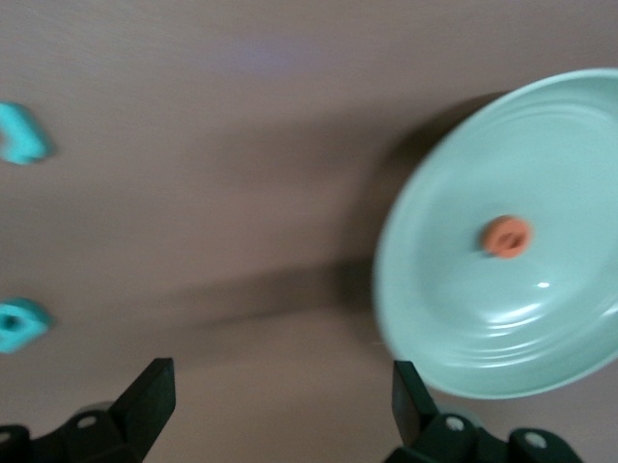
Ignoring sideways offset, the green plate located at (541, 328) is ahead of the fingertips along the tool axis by 8.2 centimeters.
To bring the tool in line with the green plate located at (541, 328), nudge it right.
